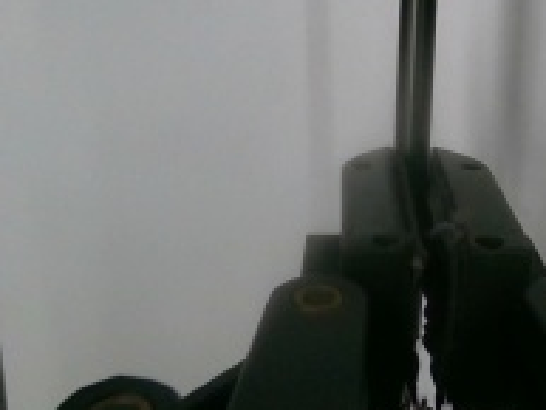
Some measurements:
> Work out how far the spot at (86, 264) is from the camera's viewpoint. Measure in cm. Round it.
From where the picture was taken, the spot at (86, 264) is about 19 cm away.
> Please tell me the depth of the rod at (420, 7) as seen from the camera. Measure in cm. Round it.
The distance from the camera to the rod at (420, 7) is 9 cm.
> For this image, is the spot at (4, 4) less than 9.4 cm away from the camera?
nope
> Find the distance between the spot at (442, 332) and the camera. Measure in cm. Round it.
From where the picture was taken, the spot at (442, 332) is about 8 cm away.
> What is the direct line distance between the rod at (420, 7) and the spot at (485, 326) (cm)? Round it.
As the crow flies, the rod at (420, 7) to the spot at (485, 326) is 5 cm.
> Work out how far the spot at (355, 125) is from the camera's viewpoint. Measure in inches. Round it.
The camera sees the spot at (355, 125) at a depth of 6 in.
